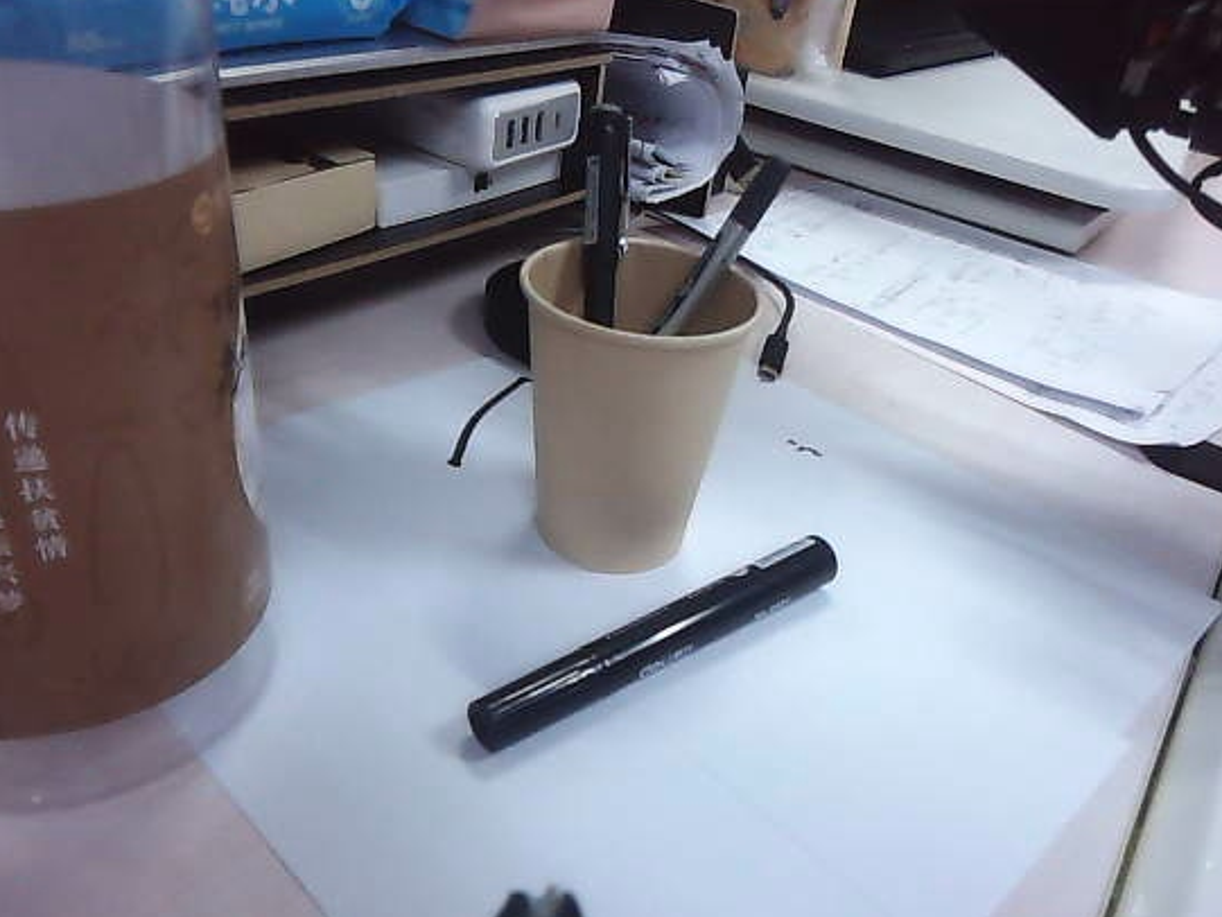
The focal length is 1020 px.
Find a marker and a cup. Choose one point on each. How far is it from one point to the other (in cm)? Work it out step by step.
Marker: at (624, 656), depth: about 29.6 cm
Cup: at (631, 400), depth: about 29.4 cm
Offset across the image: about 7.4 cm
Depth offset = 29.6 - 29.4 = 0.2 cm
Total distance = sqrt(offset across the image^2 + depth offset^2) = sqrt(7.4^2 + 0.2^2) = 7.4 cm
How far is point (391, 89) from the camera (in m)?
0.416
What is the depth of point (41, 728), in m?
0.228
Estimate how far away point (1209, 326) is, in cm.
60.8
